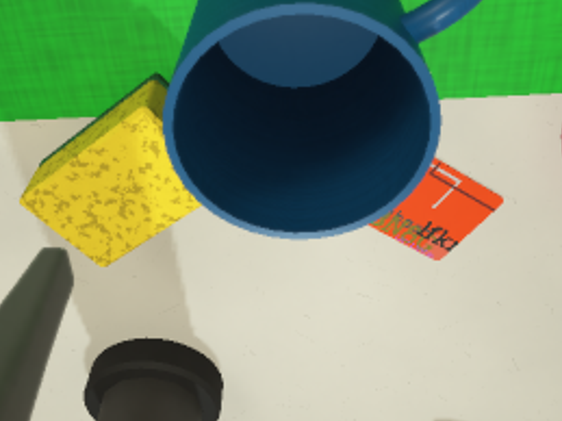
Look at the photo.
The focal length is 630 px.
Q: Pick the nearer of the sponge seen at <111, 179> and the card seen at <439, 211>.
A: the sponge
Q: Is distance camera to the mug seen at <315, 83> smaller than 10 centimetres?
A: no
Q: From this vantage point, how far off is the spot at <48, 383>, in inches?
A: about 17.3 inches
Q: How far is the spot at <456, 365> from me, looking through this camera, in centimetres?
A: about 42.1 centimetres
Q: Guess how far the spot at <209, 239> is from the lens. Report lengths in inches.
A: about 14.0 inches
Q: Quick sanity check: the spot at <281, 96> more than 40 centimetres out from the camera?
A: no
